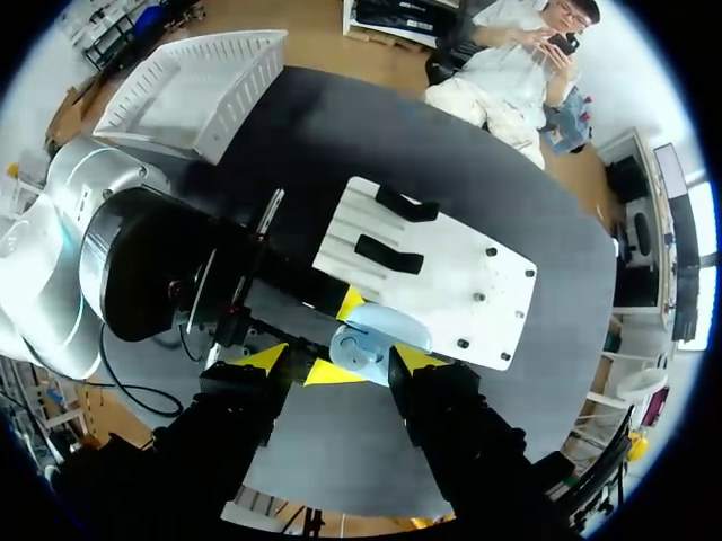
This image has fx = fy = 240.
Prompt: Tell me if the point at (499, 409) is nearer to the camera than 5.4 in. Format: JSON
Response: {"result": false}

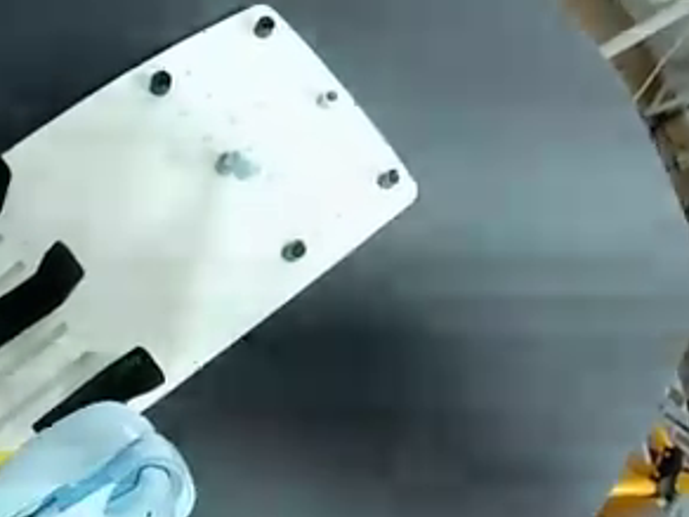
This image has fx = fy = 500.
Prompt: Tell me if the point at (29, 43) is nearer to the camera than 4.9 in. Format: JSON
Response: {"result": false}

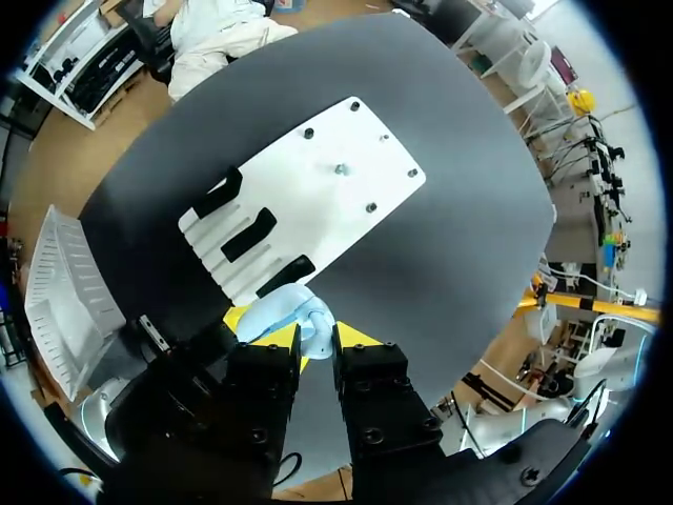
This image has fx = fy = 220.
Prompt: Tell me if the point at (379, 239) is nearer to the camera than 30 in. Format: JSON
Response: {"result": true}

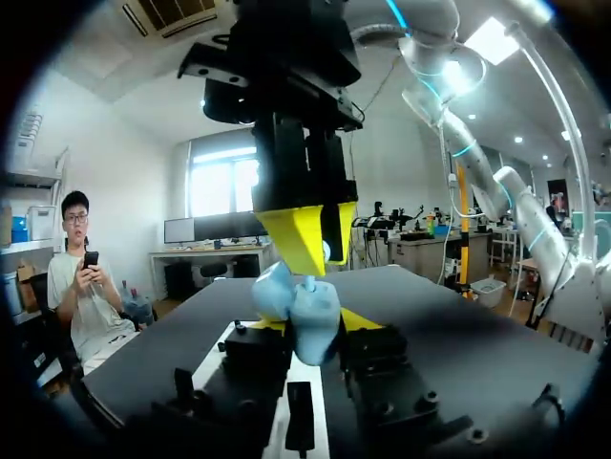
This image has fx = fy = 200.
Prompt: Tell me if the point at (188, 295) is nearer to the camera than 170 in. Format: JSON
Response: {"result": true}

